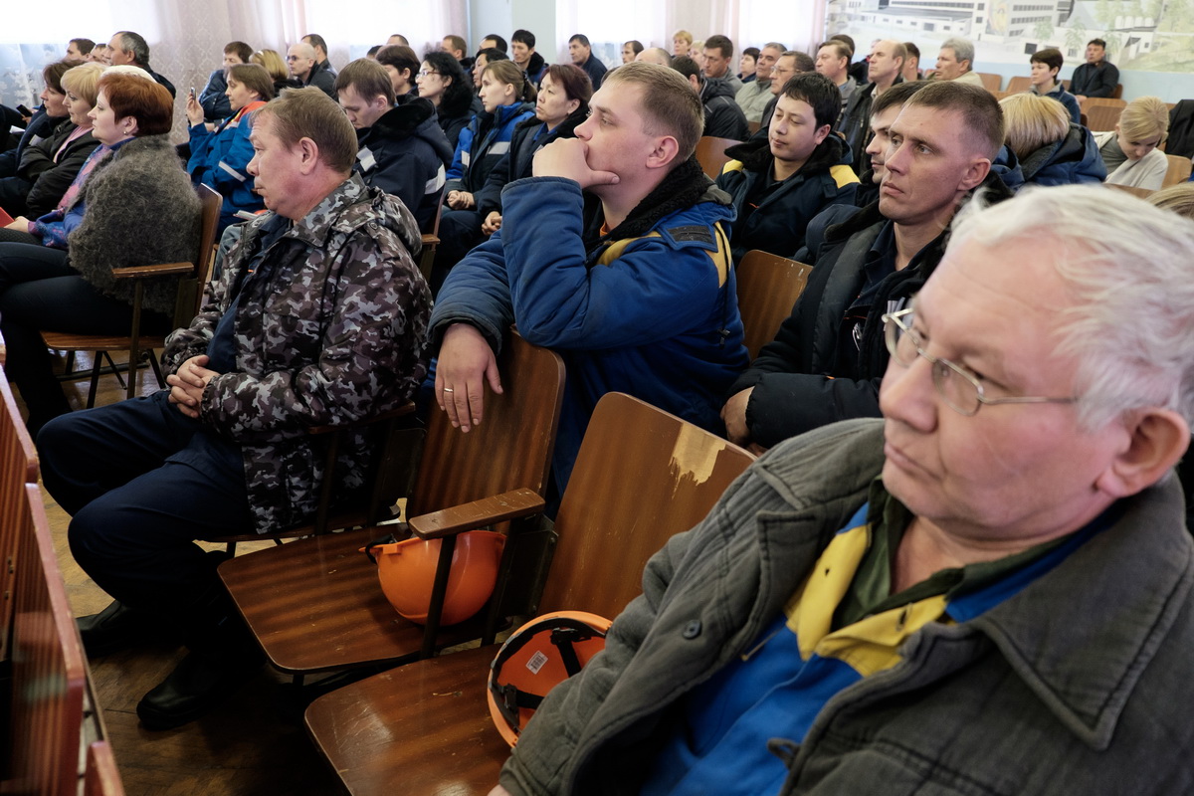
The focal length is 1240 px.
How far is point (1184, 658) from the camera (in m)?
1.164
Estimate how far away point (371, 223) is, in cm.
216.6
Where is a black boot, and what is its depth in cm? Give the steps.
Pixel: (203, 675)
Edge pixels: (145, 728), (250, 633)
Size in pixels = √((250 - 145)² + (728 - 633)²) = 142 px
Physical size ≈ 24.9 cm
Distance = focal length · physical size / size in pixels = 1240 · 24.9 / 142 = 217.4 cm
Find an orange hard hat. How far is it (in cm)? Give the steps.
Pixel: (420, 574)
Edge pixels: (378, 579), (497, 569)
Size in pixels = √((497 - 378)² + (579 - 569)²) = 119 px
Physical size ≈ 18.4 cm
Distance = focal length · physical size / size in pixels = 1240 · 18.4 / 119 = 191.7 cm
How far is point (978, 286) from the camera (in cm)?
121.7
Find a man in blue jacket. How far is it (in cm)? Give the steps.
Pixel: (603, 270)
Edge pixels: (556, 485), (689, 91)
Size in pixels = √((689 - 556)² + (485 - 91)²) = 416 px
Physical size ≈ 71.2 cm
Distance = focal length · physical size / size in pixels = 1240 · 71.2 / 416 = 212.2 cm
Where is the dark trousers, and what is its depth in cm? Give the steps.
Pixel: (147, 504)
Edge pixels: (92, 409), (216, 622)
Size in pixels = √((216 - 92)² + (622 - 409)²) = 246 px
Physical size ≈ 43.0 cm
Distance = focal length · physical size / size in pixels = 1240 · 43.0 / 246 = 216.7 cm
